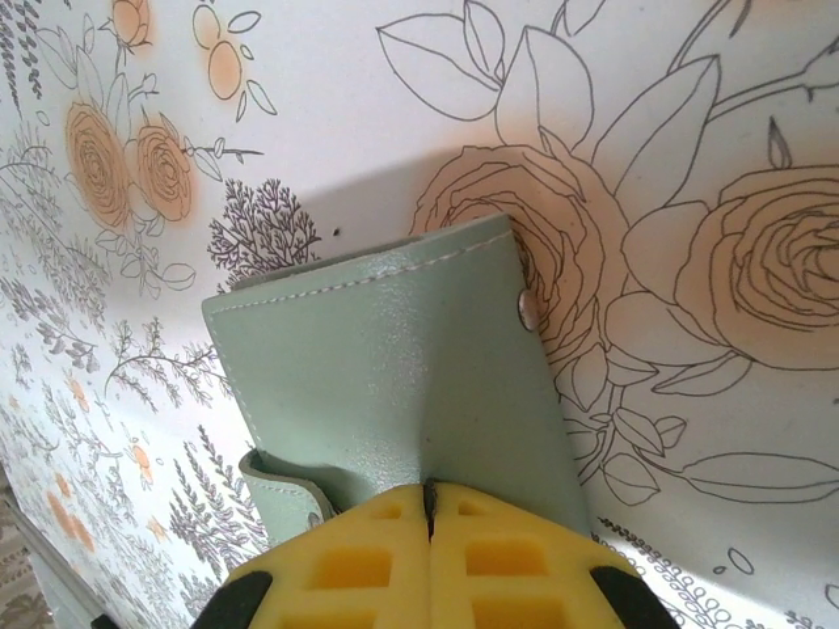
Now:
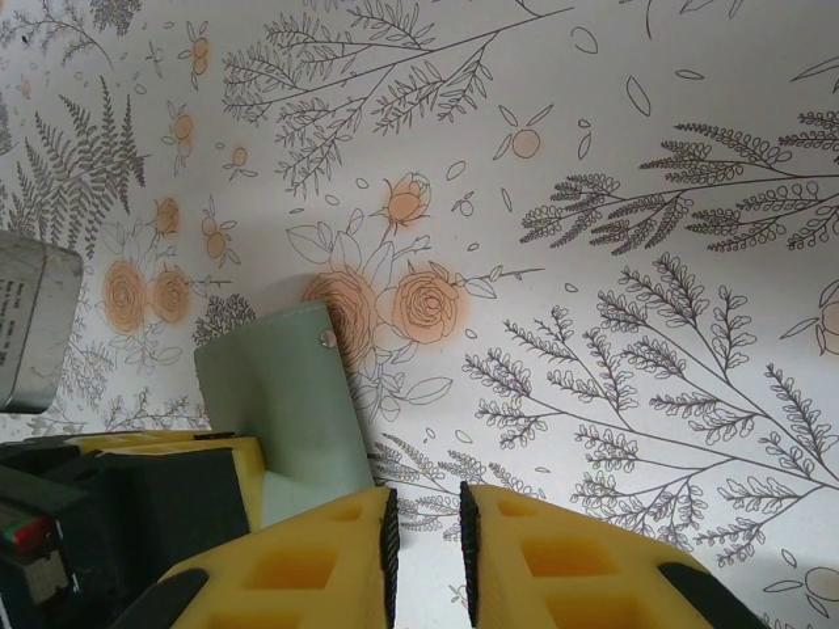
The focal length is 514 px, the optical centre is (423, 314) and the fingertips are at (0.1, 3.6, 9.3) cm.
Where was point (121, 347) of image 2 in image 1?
[111, 251]
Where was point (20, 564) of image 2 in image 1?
out of view
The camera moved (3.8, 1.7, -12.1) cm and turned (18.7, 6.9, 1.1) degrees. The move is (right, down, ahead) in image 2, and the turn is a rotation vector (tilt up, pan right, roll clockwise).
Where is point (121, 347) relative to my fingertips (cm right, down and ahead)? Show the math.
Match in image 1: (111, 251)
Lens distortion: small
Corrected for the turn = (111, 251) rotated by (-18.7, -6.9, -1.1) degrees = (13, 430)
Disparity in x = 13 − 121 = -108 px
Pixels from centre = 13 − 423 = -410 px
Depth = (focal length × move right − pixels from centre × move ahead) ÷ disparity = (514 × 3.8 − (-410) × (-12.1)) ÷ (-108) = (1953.2 − 4961) ÷ (-108) = -3007.8 ÷ (-108) = 27.9 cm
Right of the camera ≈ -16.6 cm
Down from the camera ≈ 1.9 cm
From the fingertips = (right, down, depth) − fingertips = (-16.6, 1.9, 27.9) − (0.1, 3.6, 9.3) = (-16.7, -1.7, 18.6) cm
If I closed now, would that point be between the fingertips? no
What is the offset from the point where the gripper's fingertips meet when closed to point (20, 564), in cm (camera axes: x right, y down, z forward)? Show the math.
Match in image 1: out of view, so can't triangulate
Depth by eye ≈ 10.5 cm
Right of the camera = (x − centre x) × depth ÷ focal length = (20 − 423) × 10.5 ÷ 514 = -8.2 cm
Down from the camera = (y − centre y) × depth ÷ focal length = (564 − 314) × 10.5 ÷ 514 = 5.1 cm
From the fingertips = (right, down, depth) − fingertips = (-8.2, 5.1, 10.5) − (0.1, 3.6, 9.3) = (-8.3, 1.5, 1.2) cm
If I closed now, would that point be between the fingertips? no
